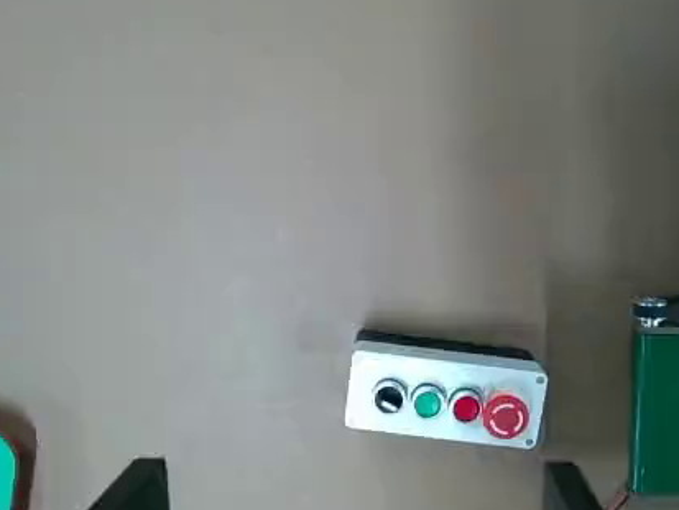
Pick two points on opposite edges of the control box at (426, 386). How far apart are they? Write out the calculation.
Actual size ≈ 16.8 cm
Opposite edges: (351, 377), (543, 402)
Size in the image = √((543 - 351)² + (402 - 377)²) = 194 px
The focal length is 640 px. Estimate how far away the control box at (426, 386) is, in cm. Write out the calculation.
Depth = focal length · actual size / size in the image = 640 · 16.8 / 194 = 55.4 cm
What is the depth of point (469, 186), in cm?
58.9
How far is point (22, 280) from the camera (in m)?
0.599
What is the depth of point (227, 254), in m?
0.597
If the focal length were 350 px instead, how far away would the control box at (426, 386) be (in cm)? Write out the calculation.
Depth = focal length · actual size / size in the image = 350 · 16.8 / 194 = 30.3 cm
